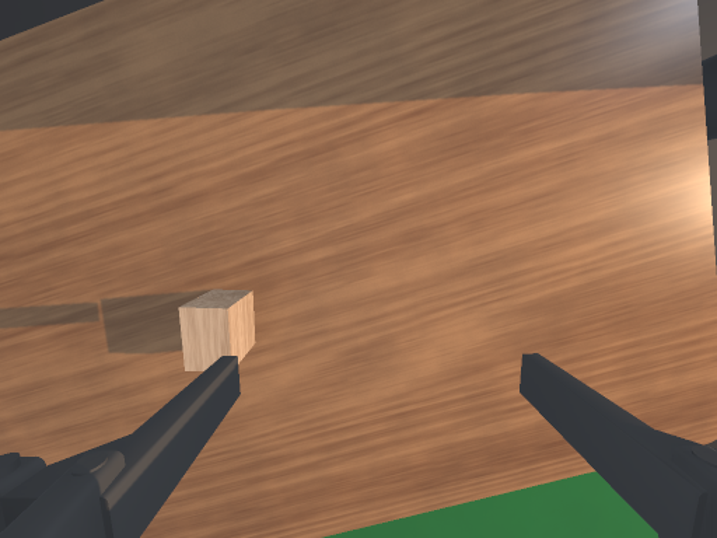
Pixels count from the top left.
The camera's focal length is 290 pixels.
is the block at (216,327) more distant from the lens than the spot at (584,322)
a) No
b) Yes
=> a)
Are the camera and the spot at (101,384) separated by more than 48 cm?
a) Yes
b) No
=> b)
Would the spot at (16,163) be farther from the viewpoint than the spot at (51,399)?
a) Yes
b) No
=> b)
